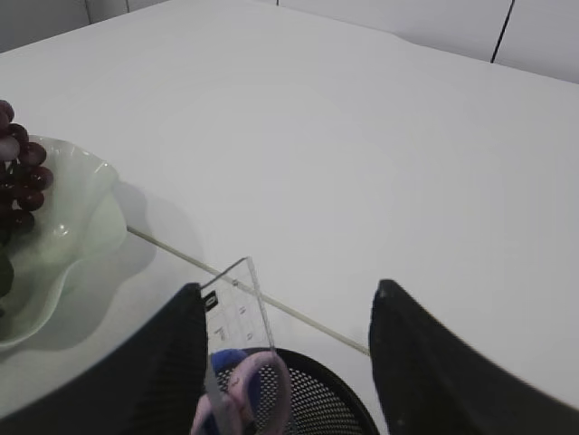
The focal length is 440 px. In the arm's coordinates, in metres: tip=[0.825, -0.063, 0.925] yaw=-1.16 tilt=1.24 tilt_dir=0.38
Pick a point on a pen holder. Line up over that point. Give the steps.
Pen holder: pixel (317, 399)
Where the gripper would land: (272, 389)
Gap right in the picture: about 0.018 m
Gap up in the picture: about 0.002 m
Picture right, in the arm's axes = (cos(yaw), sin(yaw)) = (cos(-1.16), sin(-1.16)) = (0.399, -0.917)
Picture up, in the arm's axes = (-sin(yaw), cos(yaw)) = (0.917, 0.399)
Move = gap right * picture right + gap up * picture up = 0.018 * (0.399, -0.917) + 0.002 * (0.917, 0.399) = (0.009, -0.016) m
Target = tip + move = (0.825, -0.063) + (0.009, -0.016) = (0.834, -0.079) m
Distance to move = sqrt(0.009^2 + (-0.016)^2) = 0.018 m
Lined up to begin with (within 0.02 m)? 0.018 < 0.02, so yes
